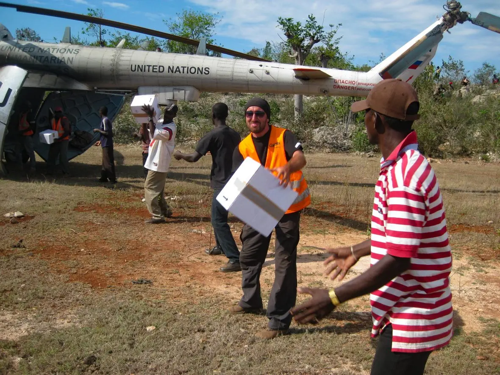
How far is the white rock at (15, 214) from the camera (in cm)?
736.3
